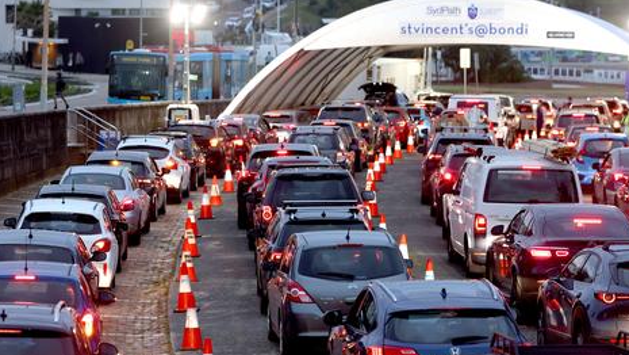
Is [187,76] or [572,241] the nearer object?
[572,241]

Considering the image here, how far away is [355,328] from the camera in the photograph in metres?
16.3

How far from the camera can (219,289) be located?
27571 mm

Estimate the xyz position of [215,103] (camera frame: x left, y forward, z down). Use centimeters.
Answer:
(399, 7692, -298)

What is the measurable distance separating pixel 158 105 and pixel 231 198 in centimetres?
2449

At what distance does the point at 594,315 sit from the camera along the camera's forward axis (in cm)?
1851

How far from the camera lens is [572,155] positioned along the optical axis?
45029 mm

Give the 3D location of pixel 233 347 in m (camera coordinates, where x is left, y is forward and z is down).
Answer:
(0.94, 21.96, 1.96)

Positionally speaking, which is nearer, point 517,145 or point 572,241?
point 572,241

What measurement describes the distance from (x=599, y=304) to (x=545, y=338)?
181cm

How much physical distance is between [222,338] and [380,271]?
338 centimetres

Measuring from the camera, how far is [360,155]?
51132 millimetres

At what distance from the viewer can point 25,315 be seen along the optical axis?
45.3ft

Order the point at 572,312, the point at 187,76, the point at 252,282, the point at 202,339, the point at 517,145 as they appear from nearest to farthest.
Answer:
the point at 572,312
the point at 202,339
the point at 252,282
the point at 517,145
the point at 187,76

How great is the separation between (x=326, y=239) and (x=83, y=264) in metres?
3.42

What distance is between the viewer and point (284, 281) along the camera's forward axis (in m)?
20.6

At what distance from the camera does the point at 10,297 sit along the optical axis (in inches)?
712

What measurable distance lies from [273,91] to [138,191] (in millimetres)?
44509

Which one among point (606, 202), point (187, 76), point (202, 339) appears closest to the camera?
point (202, 339)

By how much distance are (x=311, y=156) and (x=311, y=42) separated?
3551 cm

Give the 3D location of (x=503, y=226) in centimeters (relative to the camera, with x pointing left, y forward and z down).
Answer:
(-264, 2653, 69)

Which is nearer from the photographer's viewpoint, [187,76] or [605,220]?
[605,220]

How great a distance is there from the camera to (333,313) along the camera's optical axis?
16359mm
